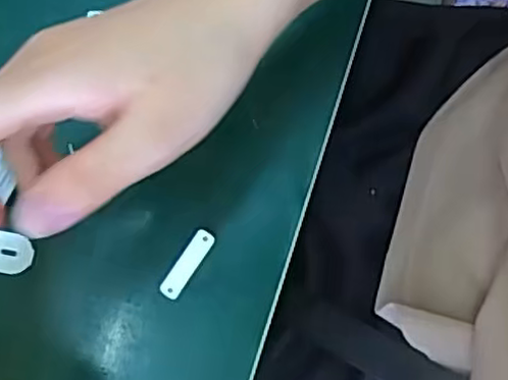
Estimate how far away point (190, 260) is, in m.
0.342
